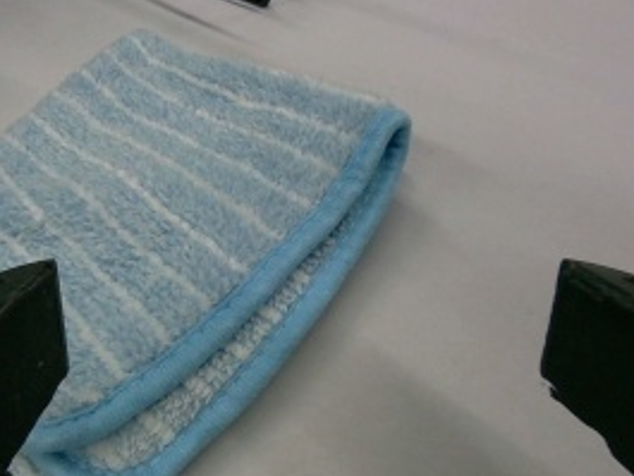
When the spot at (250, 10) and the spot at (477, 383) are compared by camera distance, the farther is the spot at (250, 10).
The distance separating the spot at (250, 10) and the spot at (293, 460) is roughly 22.0 cm.
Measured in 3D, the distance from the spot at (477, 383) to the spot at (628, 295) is 6.9 cm.
